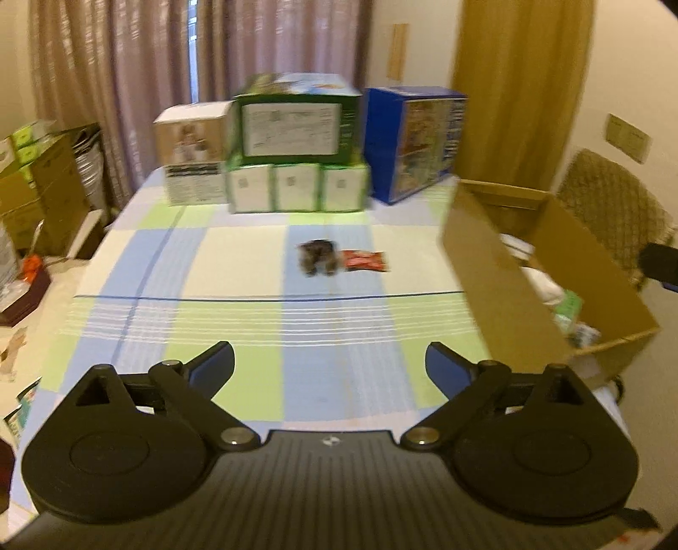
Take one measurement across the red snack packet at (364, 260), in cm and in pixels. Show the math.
Actual span ≈ 7.2 cm
Edge pixels: (341, 260), (386, 261)
Span in pixels = √((386 - 341)² + (261 - 260)²) = 45 px
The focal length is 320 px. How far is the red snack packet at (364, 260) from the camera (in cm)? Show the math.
Depth = focal length × actual span / span in pixels = 320 × 7.2 / 45 = 51.2 cm
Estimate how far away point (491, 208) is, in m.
0.49
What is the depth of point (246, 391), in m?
0.32
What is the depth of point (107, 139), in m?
1.21
